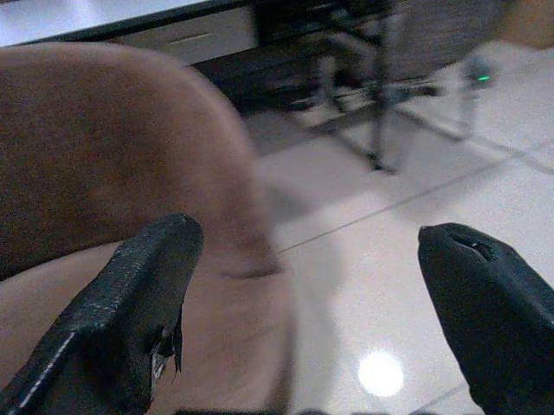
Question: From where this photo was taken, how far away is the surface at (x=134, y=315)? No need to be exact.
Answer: 6 cm

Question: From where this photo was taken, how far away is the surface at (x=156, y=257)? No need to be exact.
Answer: 7 cm

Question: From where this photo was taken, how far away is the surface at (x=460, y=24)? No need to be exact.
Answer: 102 cm

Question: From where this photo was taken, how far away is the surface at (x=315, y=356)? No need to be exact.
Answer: 90 cm

